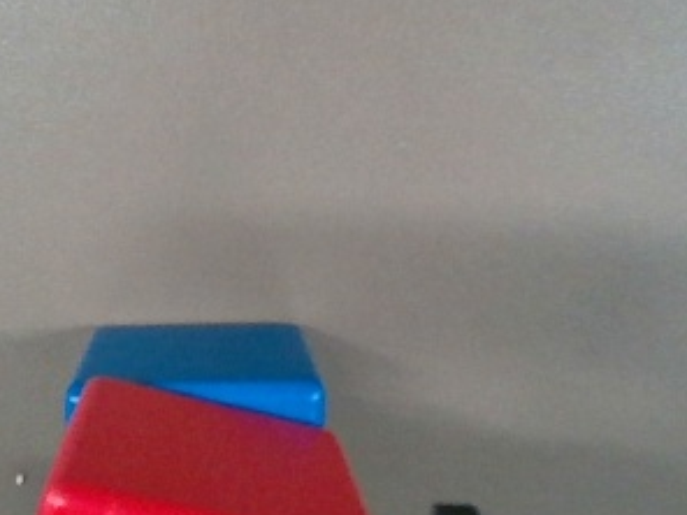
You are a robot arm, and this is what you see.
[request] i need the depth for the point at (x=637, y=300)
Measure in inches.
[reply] Somewhere near 9.1 in.
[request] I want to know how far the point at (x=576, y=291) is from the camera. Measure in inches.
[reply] I'd estimate 9.0 in.
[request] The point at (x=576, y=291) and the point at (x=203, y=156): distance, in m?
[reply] Straight line: 0.098 m.
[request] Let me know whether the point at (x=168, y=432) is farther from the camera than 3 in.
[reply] Yes.
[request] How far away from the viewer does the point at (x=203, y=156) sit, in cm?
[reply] About 21.0 cm from the camera.
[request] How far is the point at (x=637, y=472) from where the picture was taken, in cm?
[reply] Around 23.8 cm.
